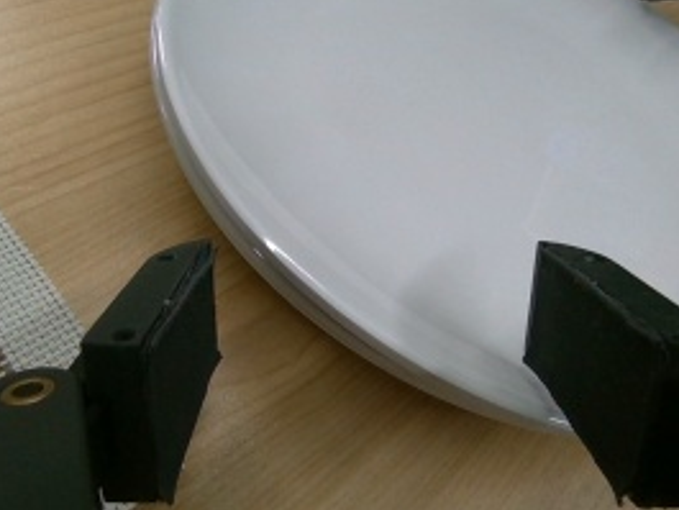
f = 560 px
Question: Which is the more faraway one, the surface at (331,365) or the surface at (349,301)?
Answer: The farther one is the surface at (331,365).

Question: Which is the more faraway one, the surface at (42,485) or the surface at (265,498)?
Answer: The farther one is the surface at (265,498).

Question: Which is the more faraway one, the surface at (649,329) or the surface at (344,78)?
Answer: The farther one is the surface at (344,78).

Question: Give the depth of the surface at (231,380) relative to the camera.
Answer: Roughly 114 mm from the viewpoint.

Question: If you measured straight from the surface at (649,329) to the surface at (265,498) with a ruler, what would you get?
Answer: Estimated: 73 mm.

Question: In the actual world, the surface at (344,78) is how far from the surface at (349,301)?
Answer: ~90 mm

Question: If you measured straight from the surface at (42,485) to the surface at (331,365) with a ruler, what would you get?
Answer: It comes to 77 mm.

